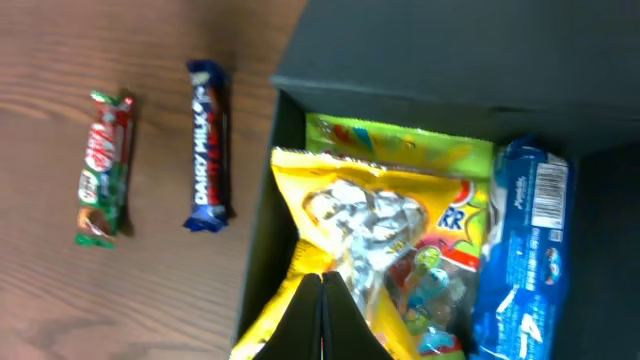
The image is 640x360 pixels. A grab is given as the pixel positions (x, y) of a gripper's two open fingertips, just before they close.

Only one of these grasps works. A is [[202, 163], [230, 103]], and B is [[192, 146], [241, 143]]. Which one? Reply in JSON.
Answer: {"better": "B", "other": "too_narrow"}

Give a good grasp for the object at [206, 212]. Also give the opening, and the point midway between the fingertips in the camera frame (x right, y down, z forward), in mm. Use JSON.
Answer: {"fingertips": [[188, 118], [247, 174]], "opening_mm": 77, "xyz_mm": [-86, -28, 278]}

